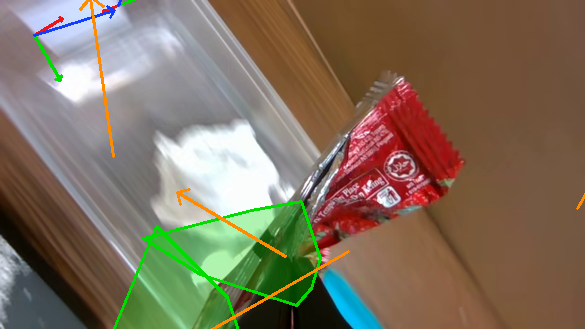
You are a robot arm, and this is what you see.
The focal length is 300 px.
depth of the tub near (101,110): 13.2 inches
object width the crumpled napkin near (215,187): 5.4 inches
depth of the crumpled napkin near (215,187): 14.1 inches
